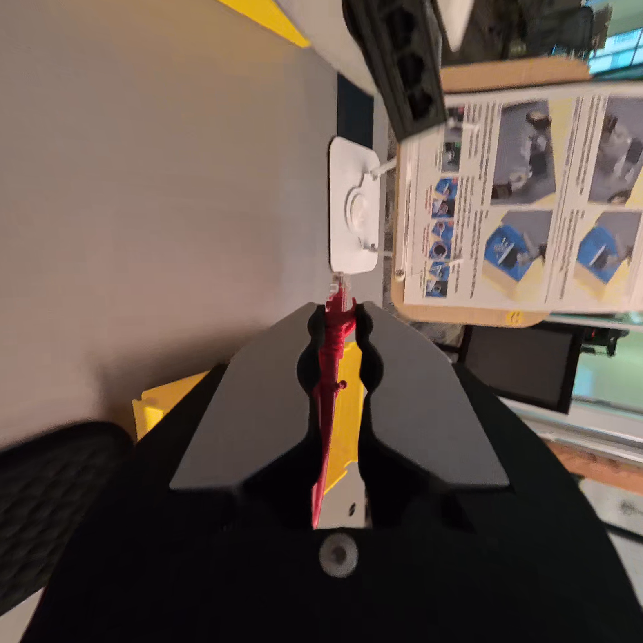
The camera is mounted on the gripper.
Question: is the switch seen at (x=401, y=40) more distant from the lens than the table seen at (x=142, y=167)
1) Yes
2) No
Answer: 2)

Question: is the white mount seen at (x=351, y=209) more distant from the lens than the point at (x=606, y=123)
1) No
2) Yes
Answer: 2)

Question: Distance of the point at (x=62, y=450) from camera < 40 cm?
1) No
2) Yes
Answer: 2)

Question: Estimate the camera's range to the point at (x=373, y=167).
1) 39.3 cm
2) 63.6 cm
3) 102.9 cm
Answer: 2)

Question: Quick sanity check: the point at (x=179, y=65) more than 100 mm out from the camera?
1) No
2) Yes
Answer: 2)

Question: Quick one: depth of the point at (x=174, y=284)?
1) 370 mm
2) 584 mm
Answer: 1)

